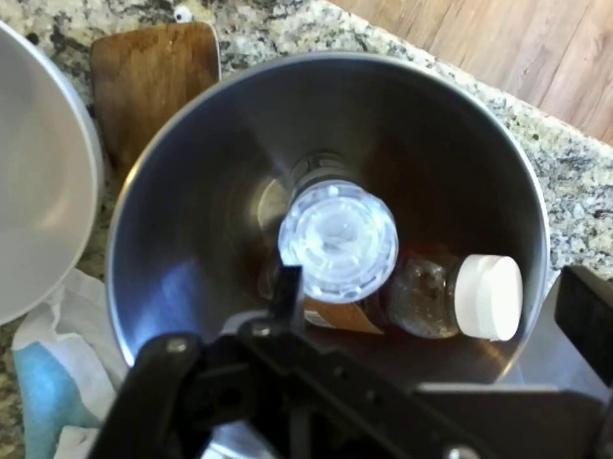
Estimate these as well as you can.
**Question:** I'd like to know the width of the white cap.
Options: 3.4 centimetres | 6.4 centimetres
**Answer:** 3.4 centimetres

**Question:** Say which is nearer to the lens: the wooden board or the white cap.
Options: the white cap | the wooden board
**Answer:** the white cap

